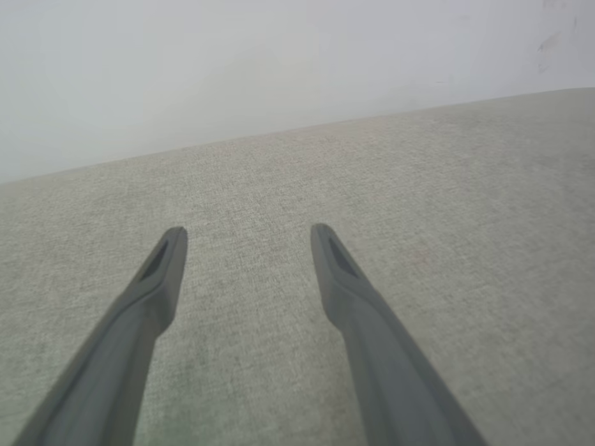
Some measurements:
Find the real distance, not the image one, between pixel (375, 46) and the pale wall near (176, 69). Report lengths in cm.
31.1
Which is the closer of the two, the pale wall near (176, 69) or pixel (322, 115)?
pale wall near (176, 69)
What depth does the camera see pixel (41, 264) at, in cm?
15.6
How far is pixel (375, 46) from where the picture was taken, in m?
0.494
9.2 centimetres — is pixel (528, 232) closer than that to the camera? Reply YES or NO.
NO
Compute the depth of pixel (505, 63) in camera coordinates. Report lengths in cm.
59.2
